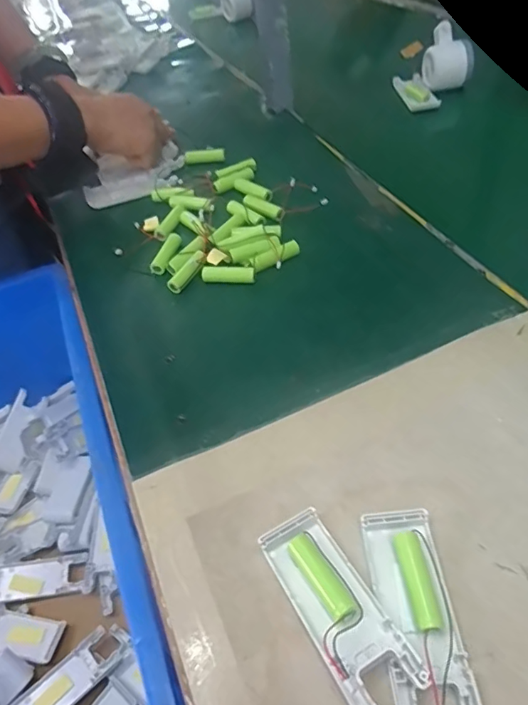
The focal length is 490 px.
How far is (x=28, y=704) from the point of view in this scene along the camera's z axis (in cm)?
46.3

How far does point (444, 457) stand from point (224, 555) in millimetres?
152

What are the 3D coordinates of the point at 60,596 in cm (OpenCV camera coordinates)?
(-22.4, 26.9, 54.5)

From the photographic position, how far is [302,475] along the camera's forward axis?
1.056 feet

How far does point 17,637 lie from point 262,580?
38.1cm

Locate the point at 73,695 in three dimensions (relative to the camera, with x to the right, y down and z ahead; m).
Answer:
(-0.180, 0.324, 0.467)

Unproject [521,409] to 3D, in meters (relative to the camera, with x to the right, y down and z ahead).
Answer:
(0.174, 0.038, 0.333)

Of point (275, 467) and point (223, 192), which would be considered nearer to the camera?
point (275, 467)

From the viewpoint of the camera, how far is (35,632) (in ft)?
1.70

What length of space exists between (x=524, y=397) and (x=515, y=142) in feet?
2.67

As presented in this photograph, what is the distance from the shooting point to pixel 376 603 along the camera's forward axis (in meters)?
0.26

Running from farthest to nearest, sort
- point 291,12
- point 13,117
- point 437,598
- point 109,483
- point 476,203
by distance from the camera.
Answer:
1. point 291,12
2. point 476,203
3. point 13,117
4. point 109,483
5. point 437,598

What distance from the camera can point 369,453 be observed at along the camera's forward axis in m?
0.33

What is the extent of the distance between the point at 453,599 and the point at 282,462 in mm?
125

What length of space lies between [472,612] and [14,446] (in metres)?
0.58

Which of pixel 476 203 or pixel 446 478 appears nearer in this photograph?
pixel 446 478

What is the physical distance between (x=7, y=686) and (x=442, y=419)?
467mm

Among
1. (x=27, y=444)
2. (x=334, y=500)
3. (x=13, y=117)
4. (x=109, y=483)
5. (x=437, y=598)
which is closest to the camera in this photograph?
(x=437, y=598)

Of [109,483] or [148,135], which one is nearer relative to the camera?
[109,483]

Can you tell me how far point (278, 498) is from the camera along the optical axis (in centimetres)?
31.4

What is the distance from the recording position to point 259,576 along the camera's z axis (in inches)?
11.13

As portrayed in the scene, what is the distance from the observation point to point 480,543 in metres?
0.28

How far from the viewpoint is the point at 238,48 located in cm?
114.6
